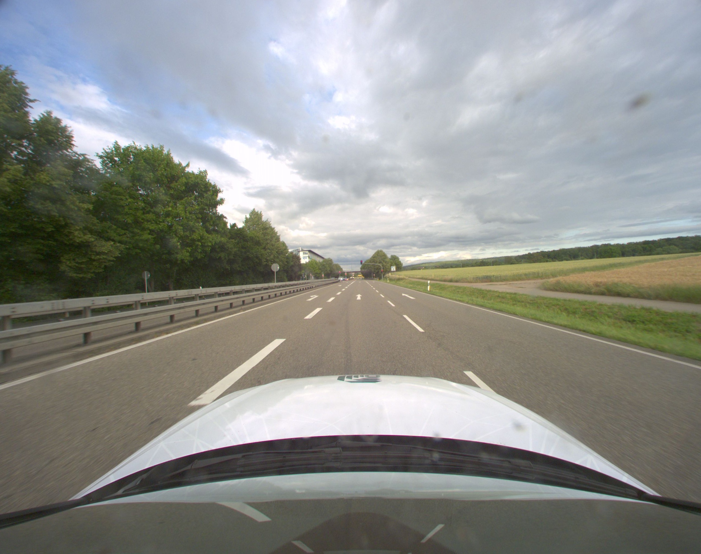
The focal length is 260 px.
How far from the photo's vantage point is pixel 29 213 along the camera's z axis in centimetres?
1312

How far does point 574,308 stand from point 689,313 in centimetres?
348

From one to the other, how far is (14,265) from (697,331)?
29730 millimetres

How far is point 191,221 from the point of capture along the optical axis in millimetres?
23737

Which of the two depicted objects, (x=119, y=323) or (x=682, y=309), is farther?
(x=682, y=309)

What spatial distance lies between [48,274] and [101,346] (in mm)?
16431

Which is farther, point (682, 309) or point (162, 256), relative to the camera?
point (162, 256)

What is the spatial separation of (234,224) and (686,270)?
4899 centimetres

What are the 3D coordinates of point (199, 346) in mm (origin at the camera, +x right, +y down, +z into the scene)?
(-3514, 1577, 5901)

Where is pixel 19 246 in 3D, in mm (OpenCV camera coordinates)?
(-17317, -1472, 13509)

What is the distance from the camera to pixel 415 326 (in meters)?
7.62

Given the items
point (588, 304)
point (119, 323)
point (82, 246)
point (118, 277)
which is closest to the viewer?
point (119, 323)

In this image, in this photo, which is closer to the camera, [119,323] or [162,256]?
[119,323]

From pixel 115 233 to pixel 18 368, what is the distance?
18.4m

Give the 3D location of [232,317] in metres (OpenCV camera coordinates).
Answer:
(-4.74, 1.61, 10.14)

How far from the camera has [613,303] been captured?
1136 centimetres

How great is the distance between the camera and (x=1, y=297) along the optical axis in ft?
43.6

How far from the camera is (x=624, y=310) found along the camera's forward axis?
10335mm

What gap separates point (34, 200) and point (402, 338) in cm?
1940

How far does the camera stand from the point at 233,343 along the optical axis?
608 centimetres

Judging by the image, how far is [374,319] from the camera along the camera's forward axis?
9165 mm

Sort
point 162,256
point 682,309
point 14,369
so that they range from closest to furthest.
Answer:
point 14,369 < point 682,309 < point 162,256

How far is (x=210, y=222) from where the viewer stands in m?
27.5
